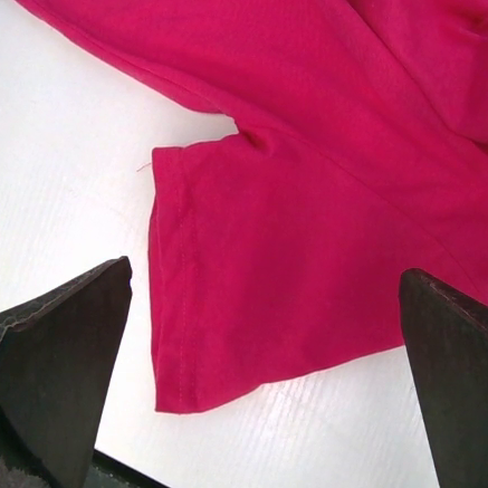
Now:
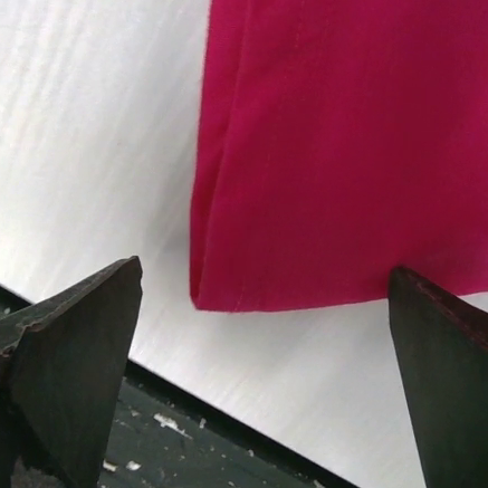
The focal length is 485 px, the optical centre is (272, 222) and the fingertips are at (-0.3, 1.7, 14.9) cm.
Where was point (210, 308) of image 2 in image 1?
[164, 410]
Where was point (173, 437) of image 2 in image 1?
out of view
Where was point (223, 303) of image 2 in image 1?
[176, 408]
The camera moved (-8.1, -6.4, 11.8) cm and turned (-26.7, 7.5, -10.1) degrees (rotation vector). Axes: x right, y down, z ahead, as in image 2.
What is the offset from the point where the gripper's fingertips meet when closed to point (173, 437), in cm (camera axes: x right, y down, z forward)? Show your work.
In image 1: out of view, so can't triangulate
Depth ≈ 18.8 cm
Right of the camera = (x - centre x) * depth / focal length = (173 - 272) * 18.8 / 485 = -3.8 cm
Down from the camera = (y - centre y) * depth / focal length = (437 - 222) * 18.8 / 485 = 8.3 cm
Offset = (right, down, depth) - fingertips = (-3.8, 8.3, 18.8) - (-0.3, 1.7, 14.9) = (-3.5, 6.6, 3.9) cm
Between the fingers? no
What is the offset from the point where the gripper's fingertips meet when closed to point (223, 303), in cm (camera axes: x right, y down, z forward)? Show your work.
In image 1: (176, 408)
Lens distortion: small
Corrected for the turn = (176, 408) rotated by (26.7, -7.5, 10.1) degrees = (103, 152)
Disparity in y = 152 - 303 = -151 px
Pixels from centre = 152 - 222 = -70 px
Depth = (focal length * move down - pixels from centre * move ahead) / disparity = (485 * (-6.4) - (-70) * 11.8) / (-151) = (-3104 - (-826)) / (-151) = -2278 / (-151) = 15.1 cm
Right of the camera = (x - centre x) * depth / focal length = (223 - 272) * 15.1 / 485 = -1.5 cm
Down from the camera = (y - centre y) * depth / focal length = (303 - 222) * 15.1 / 485 = 2.5 cm
Offset = (right, down, depth) - fingertips = (-1.5, 2.5, 15.1) - (-0.3, 1.7, 14.9) = (-1.2, 0.8, 0.2) cm
Between the fingers? yes
